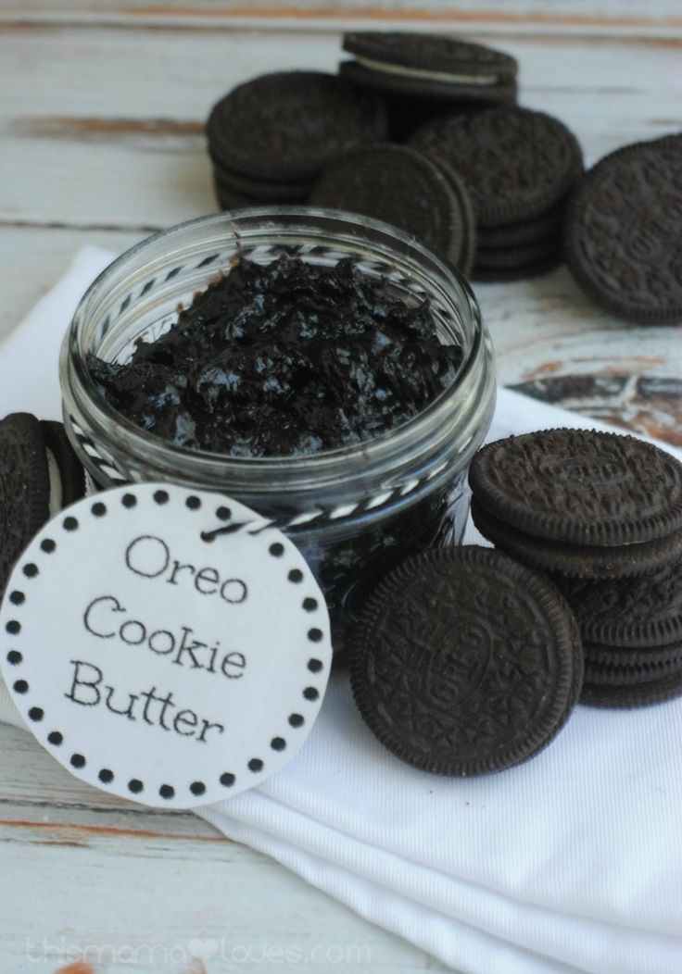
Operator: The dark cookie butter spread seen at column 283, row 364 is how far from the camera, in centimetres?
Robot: About 34.0 cm.
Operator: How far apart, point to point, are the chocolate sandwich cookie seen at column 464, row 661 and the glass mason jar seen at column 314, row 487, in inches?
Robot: Best guess: 1.8 in.
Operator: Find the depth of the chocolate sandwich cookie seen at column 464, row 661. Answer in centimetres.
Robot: 33.3 cm or so.
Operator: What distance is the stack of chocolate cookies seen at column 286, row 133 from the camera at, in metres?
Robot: The camera is 0.507 m from the stack of chocolate cookies seen at column 286, row 133.
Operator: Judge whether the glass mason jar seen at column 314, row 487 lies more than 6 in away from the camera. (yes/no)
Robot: yes
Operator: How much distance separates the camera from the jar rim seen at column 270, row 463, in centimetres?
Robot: 31.7 cm from the camera.
